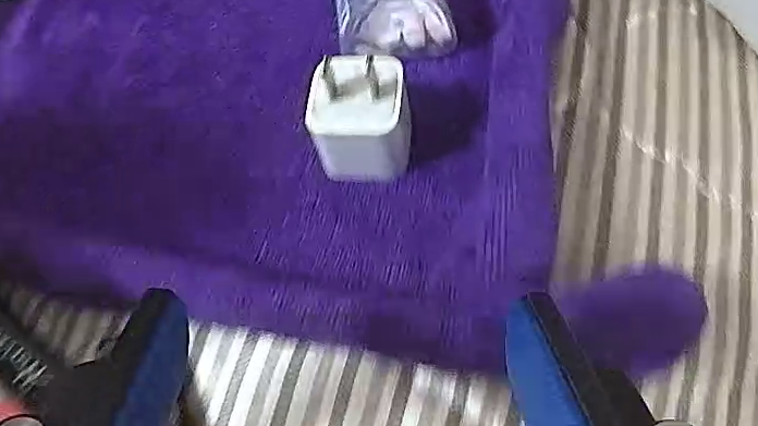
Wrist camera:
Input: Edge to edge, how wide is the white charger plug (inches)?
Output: 1.2 inches
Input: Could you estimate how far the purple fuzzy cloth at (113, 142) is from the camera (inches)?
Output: 9.3 inches
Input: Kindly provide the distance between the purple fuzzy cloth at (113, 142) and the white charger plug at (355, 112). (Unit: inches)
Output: 3.9 inches
